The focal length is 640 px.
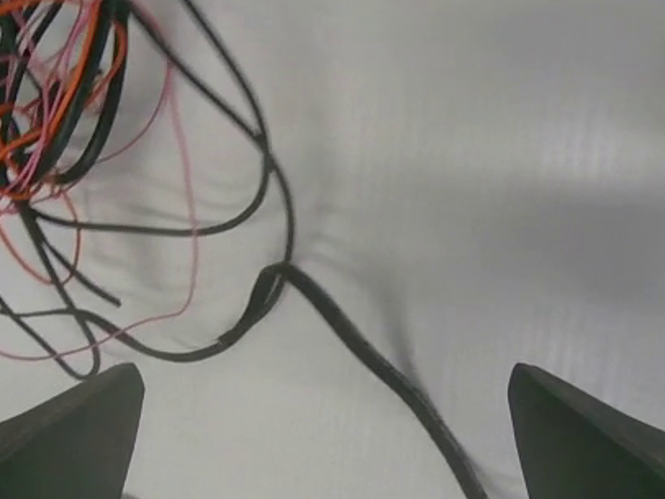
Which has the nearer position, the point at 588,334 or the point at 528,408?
the point at 528,408

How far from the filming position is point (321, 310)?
258 mm

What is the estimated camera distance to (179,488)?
31.5 cm

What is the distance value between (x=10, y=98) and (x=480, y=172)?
0.675 ft

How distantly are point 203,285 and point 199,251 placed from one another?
1.6 cm

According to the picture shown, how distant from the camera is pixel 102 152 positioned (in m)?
0.309

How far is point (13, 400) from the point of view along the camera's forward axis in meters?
0.370

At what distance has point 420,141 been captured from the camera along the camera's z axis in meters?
0.234

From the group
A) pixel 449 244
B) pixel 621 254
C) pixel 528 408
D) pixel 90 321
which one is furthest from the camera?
pixel 90 321

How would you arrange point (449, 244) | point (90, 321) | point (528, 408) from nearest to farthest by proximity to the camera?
point (528, 408), point (449, 244), point (90, 321)

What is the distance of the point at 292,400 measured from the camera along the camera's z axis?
27.5 centimetres

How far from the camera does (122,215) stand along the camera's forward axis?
12.12 inches

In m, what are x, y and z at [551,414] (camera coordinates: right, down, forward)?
(0.043, 0.032, 0.122)

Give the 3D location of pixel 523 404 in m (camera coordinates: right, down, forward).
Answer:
(0.042, 0.035, 0.139)

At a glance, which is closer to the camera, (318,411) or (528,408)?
(528,408)

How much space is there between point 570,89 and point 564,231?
0.148 ft

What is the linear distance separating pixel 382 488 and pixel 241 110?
0.550 ft

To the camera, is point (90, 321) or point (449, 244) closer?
point (449, 244)

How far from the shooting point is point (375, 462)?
259 mm

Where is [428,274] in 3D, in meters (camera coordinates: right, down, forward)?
(0.036, 0.010, 0.239)

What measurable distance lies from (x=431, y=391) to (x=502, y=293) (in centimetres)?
4.8

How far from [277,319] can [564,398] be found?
17.0 centimetres

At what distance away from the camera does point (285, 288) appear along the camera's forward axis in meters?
0.269
